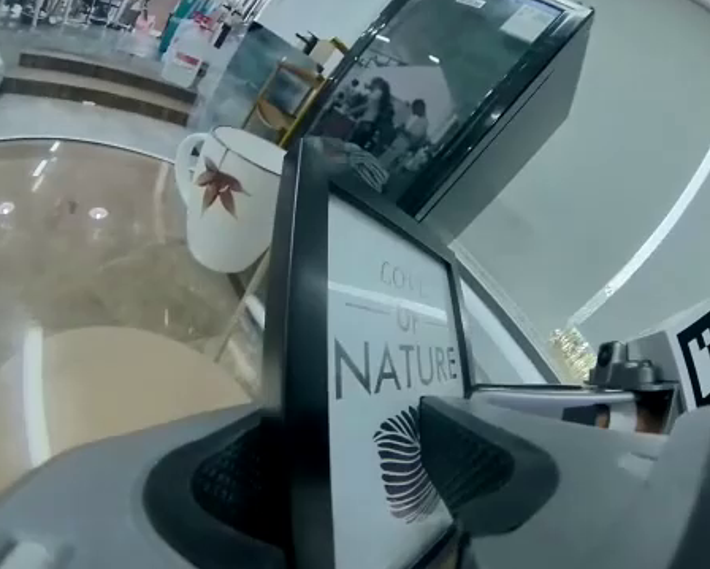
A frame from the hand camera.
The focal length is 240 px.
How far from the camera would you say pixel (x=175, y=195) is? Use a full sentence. Relative to the camera, pixel (x=175, y=195) sits at a depth of 84.5 cm.
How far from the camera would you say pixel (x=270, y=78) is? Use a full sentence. Relative to the camera, pixel (x=270, y=78) sits at a depth of 100.5 cm.
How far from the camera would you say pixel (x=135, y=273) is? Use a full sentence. Relative to the camera, pixel (x=135, y=273) sits at a depth of 52.8 cm.
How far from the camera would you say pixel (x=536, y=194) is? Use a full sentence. Relative to the camera, pixel (x=536, y=194) sits at a depth of 78.4 cm.
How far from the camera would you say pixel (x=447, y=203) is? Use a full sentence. Relative to the camera, pixel (x=447, y=203) sits at a depth of 42.3 cm.
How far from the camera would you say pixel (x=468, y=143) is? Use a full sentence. Relative to the camera, pixel (x=468, y=143) sits at a depth of 31.8 cm.
